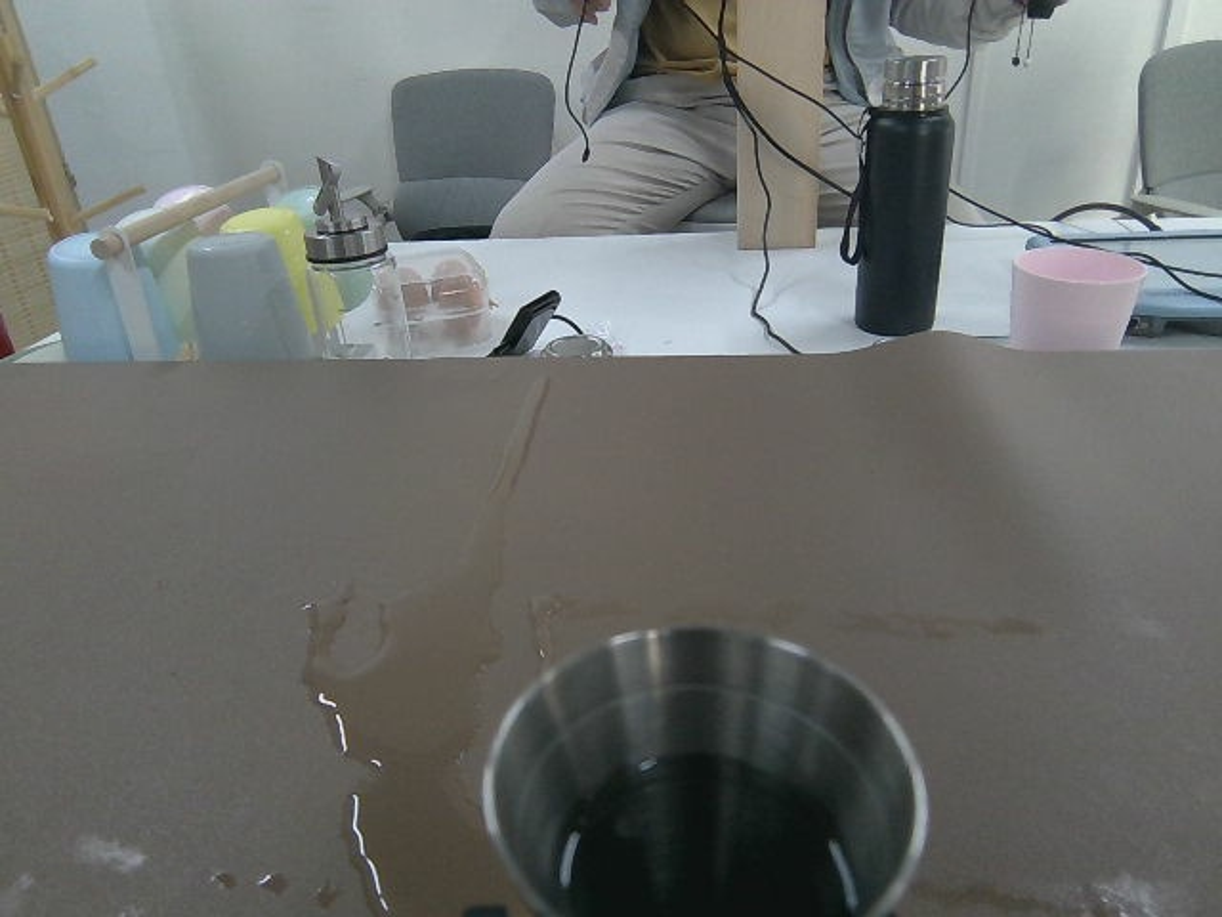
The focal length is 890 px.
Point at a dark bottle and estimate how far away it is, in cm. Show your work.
Location: (909, 132)
Edge pixels: (862, 191), (946, 198)
Apparent size = sqrt((946 - 862)^2 + (198 - 191)^2) = 84 px
Physical size ≈ 6.9 cm
Distance from the camera = focal length * physical size / apparent size = 890 * 6.9 / 84 = 73.1 cm
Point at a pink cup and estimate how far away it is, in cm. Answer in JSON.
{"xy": [1072, 295], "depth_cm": 53.0}
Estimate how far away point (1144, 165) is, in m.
1.774
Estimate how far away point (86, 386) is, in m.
0.529
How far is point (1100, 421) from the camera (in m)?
0.409
